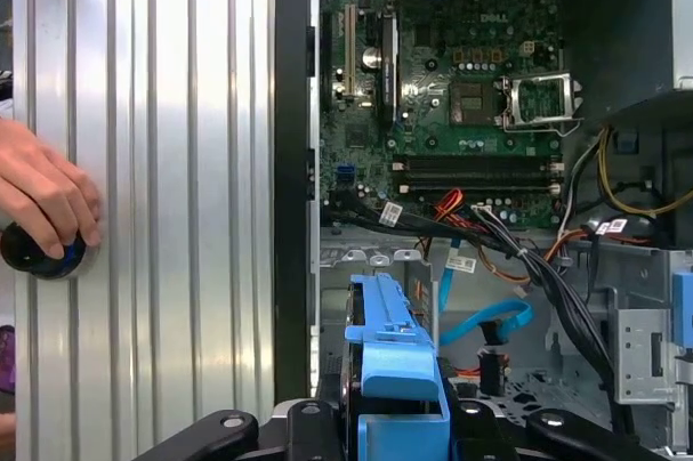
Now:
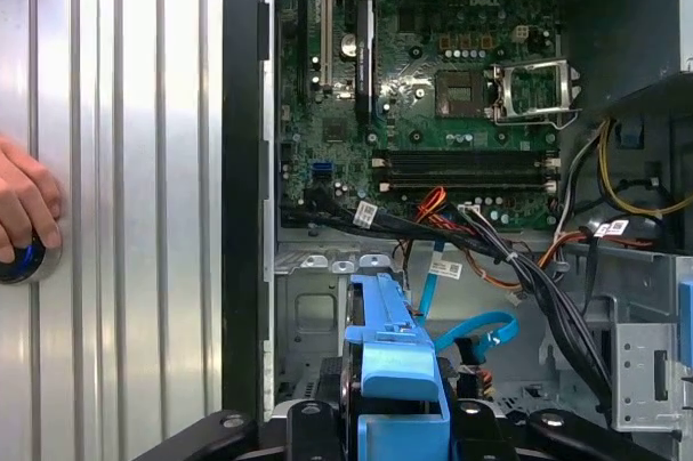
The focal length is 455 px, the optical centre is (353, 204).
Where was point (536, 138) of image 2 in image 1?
[541, 144]
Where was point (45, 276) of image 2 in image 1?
[83, 273]
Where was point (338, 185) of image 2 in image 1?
[361, 187]
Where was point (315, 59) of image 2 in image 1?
[339, 71]
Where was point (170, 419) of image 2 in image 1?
[201, 409]
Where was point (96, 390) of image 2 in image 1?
[131, 379]
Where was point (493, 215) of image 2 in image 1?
[503, 214]
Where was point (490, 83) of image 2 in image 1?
[499, 94]
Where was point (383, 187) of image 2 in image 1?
[402, 189]
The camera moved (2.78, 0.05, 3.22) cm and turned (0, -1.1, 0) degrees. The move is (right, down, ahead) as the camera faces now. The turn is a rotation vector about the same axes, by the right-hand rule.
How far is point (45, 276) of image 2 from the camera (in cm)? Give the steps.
Same point in image 1: (83, 273)
Lens distortion: small
Without the rotation = (83, 273) rotated by (0, 1.1, 0) degrees = (95, 272)
Parallax in x = 95 − 45 = 50 px
Pixels from centre = 95 − 353 = -258 px
Depth = (focal length × move right − pixels from centre × move ahead) / parallax = (455 × 2.78 − (-258) × 3.22) / 50 = (1264.9 − (-830.76)) / 50 = 2095.66 / 50 = 41.9 cm
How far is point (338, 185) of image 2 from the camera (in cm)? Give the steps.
Same point in image 1: (361, 187)
Lens distortion: small
Without the rotation = (361, 187) rotated by (0, 1.1, 0) degrees = (370, 187)
Parallax in x = 370 − 338 = 32 px
Pixels from centre = 370 − 353 = 17 px
Depth = (focal length × move right − pixels from centre × move ahead) / parallax = (455 × 2.78 − 17 × 3.22) / 32 = (1264.9 − 54.74) / 32 = 1210.16 / 32 = 37.8 cm
